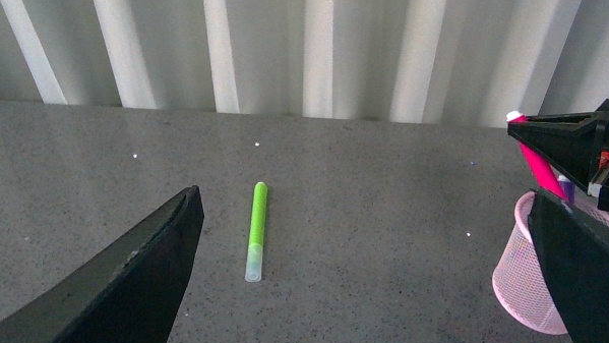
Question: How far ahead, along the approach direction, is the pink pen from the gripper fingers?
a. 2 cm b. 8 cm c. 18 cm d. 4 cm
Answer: c.

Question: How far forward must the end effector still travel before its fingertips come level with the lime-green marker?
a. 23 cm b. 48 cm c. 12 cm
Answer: a.

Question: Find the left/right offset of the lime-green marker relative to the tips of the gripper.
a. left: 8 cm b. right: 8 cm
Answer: a.

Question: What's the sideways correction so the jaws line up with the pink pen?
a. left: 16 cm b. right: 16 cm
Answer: b.

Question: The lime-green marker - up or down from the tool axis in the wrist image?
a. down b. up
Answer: a.

